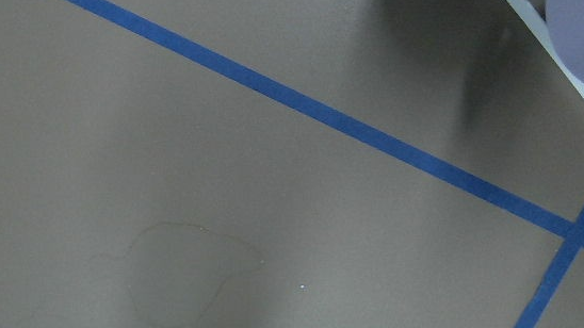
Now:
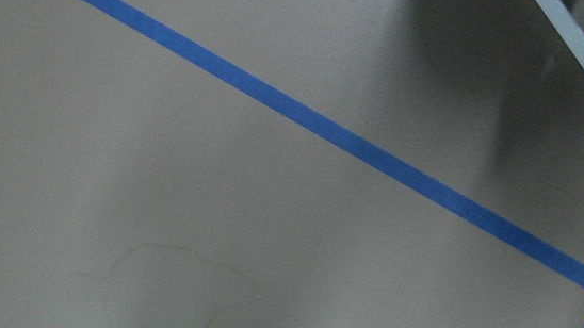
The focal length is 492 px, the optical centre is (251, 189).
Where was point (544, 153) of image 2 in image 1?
[505, 116]
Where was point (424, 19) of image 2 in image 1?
[392, 4]
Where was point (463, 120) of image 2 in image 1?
[432, 92]
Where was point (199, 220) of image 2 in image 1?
[206, 198]
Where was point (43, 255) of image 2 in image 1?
[68, 240]
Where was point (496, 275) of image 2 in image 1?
[470, 226]
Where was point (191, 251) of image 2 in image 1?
[200, 226]
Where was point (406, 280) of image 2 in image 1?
[392, 237]
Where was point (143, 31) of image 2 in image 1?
[142, 32]
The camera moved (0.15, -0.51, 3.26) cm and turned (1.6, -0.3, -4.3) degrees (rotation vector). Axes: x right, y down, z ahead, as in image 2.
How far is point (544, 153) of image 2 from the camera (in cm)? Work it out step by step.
Same point in image 1: (505, 116)
Lens distortion: small
Without the rotation = (505, 116) rotated by (-1.6, 0.3, 4.3) degrees = (512, 149)
Disparity in x = 512 - 544 = -32 px
Pixels from centre = 512 - 251 = 261 px
Depth = (focal length * move right - pixels from centre * move ahead) / disparity = (492 * 0.15 - 261 * 3.26) / (-32) = (73.8 - 850.86) / (-32) = -777.06 / (-32) = 24.3 cm
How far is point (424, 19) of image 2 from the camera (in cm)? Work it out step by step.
Same point in image 1: (392, 4)
Lens distortion: small
Without the rotation = (392, 4) rotated by (-1.6, 0.3, 4.3) degrees = (406, 30)
Disparity in x = 406 - 424 = -18 px
Pixels from centre = 406 - 251 = 155 px
Depth = (focal length * move right - pixels from centre * move ahead) / disparity = (492 * 0.15 - 155 * 3.26) / (-18) = (73.8 - 505.3) / (-18) = -431.5 / (-18) = 24.0 cm
